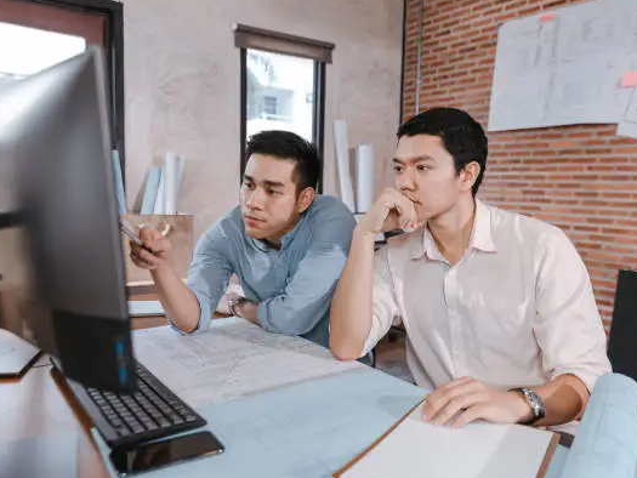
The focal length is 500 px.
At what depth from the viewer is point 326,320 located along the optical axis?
1519 millimetres

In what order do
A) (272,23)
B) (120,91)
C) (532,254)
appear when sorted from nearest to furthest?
1. (532,254)
2. (120,91)
3. (272,23)

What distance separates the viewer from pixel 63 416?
0.84 m

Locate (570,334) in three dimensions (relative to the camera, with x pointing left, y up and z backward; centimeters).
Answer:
(-59, -22, -115)

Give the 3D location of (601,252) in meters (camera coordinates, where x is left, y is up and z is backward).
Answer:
(-1.80, -0.09, -3.13)

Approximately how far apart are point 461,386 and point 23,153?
693 mm

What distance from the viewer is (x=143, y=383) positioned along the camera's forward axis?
894mm

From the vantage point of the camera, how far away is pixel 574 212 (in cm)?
326

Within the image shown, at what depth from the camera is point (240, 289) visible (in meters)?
1.80

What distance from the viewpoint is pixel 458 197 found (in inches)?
53.6

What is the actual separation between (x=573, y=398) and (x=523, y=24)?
10.4 ft

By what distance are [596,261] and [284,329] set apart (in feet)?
8.59

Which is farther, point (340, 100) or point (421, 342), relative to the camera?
point (340, 100)

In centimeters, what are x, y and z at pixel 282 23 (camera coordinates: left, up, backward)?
(26, 154, -358)

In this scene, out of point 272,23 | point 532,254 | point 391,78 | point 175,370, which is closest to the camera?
point 175,370

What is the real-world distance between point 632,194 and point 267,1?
2699mm

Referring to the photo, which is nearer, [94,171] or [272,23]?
[94,171]

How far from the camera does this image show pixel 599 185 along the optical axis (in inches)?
123

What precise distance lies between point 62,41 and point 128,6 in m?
0.42

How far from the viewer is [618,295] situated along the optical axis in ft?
9.95

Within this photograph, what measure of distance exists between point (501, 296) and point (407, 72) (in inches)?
134

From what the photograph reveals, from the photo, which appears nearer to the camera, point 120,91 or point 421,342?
point 421,342

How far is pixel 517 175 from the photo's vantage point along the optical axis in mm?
3570
